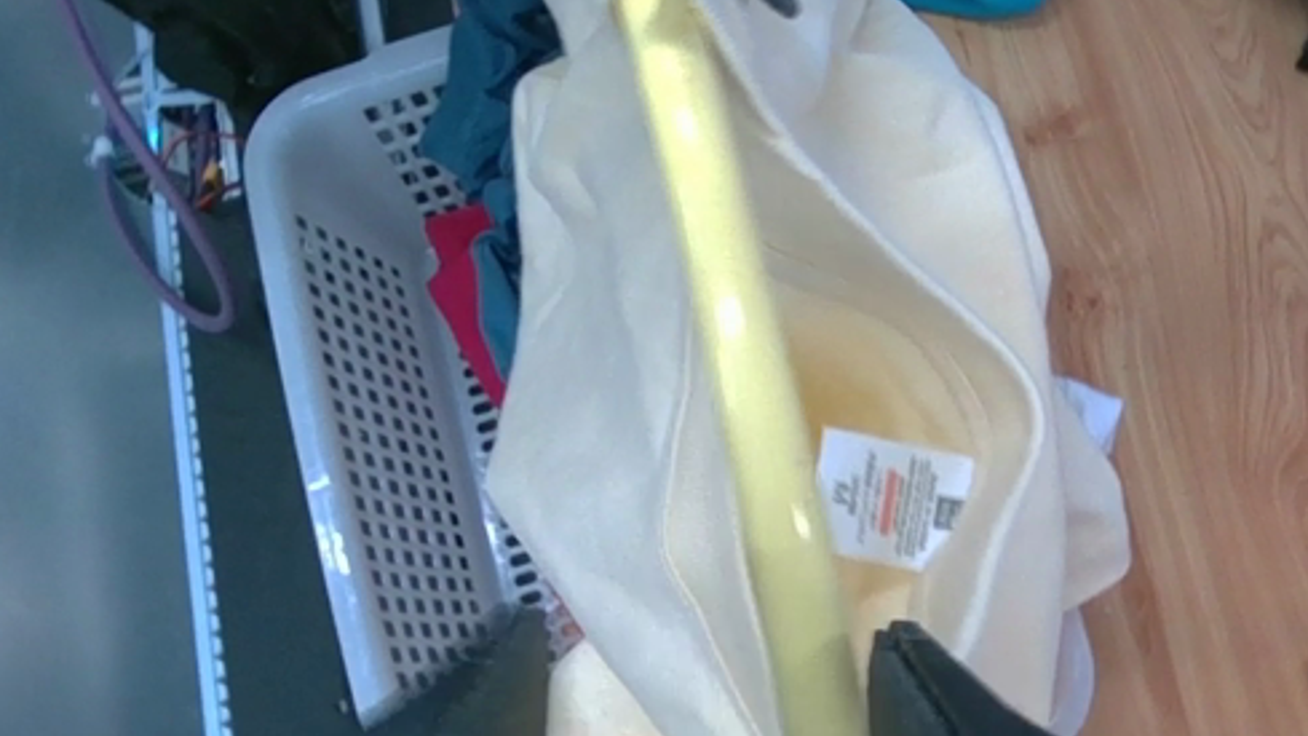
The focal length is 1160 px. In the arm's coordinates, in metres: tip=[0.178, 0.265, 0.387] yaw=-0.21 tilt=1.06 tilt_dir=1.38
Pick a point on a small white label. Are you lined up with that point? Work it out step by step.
Small white label: at (897, 485)
Where the gripper would land if lowered straight down: (751, 696)
Gap right in the image ≈ 0.031 m
Gap up in the image ≈ 0.032 m
Image right, in the arm's axes = (cos(yaw), sin(yaw)) = (cos(-0.21), sin(-0.21)) = (0.978, -0.208)
Image up, in the arm's axes = (-sin(yaw), cos(yaw)) = (0.208, 0.978)
Move = gap right × image right + gap up × image up = 0.031 × (0.978, -0.208) + 0.032 × (0.208, 0.978) = (0.037, 0.025) m
New position = tip + move = (0.178, 0.265) + (0.037, 0.025) = (0.215, 0.290) m
Length of the move = √(0.037² + 0.025²) = 0.045 m
Lined up (within 0.02 m)? 0.045 ≥ 0.02, so no
